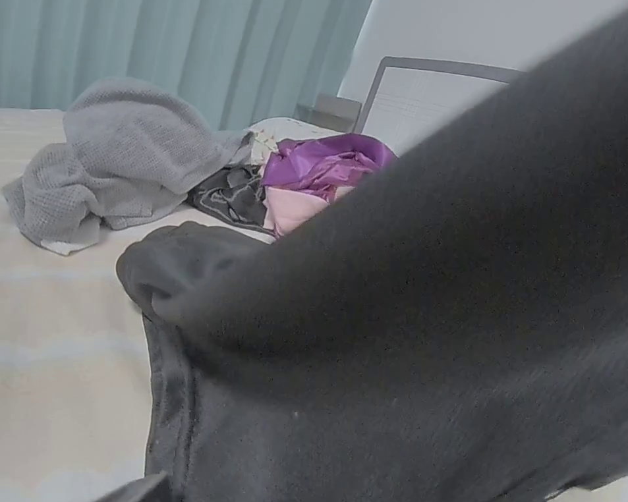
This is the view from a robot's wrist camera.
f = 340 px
Q1. How far is pixel (260, 193) from me, looking through this camera in cm? Leave out the unit.
A1. 39.9

Q2. What distance separates pixel (265, 139) from the camera in cm? Leave out the unit.
A2. 104.4

Q3. Need depth of pixel (31, 302) from the camera. (in cm) Leave out the unit.
A3. 16.3

Q4. Measure the straight-line distance from pixel (96, 239) to pixel (192, 194). (in cm) Leave out the unit.
A4. 14.7

Q5. I want to know how far pixel (96, 239) is from the camera. (in cm) Leave out the unit.
A5. 24.7

Q6. Could you estimate how far pixel (192, 194) is from the camera in cm? Leave out the unit.
A6. 38.0

